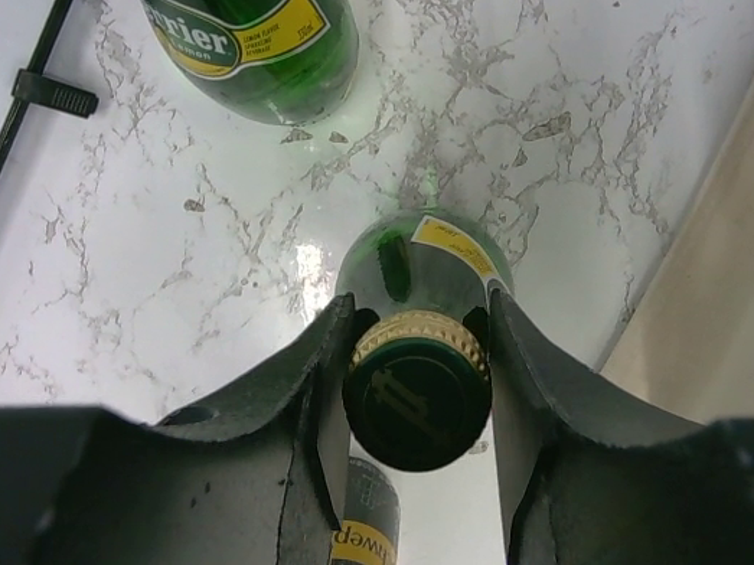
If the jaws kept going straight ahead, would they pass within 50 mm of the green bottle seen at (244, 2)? no
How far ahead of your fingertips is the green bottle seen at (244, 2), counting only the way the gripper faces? 7 cm
